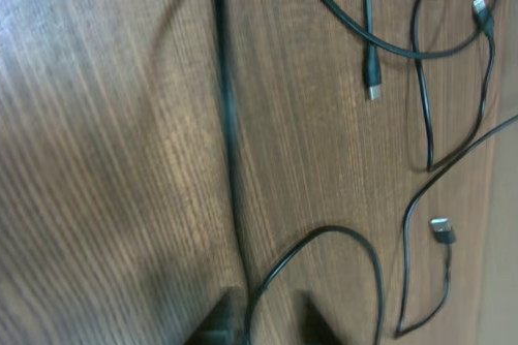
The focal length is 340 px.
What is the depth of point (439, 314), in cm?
33.7
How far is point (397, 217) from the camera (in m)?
0.25
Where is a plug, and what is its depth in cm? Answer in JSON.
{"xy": [440, 225], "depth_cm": 28.4}
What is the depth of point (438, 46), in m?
0.24
